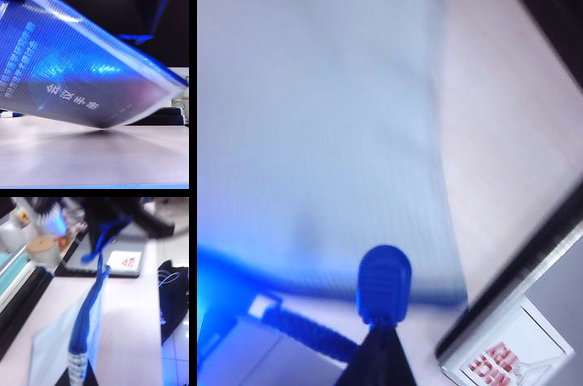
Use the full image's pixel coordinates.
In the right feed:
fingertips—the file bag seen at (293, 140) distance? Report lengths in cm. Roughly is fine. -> 20
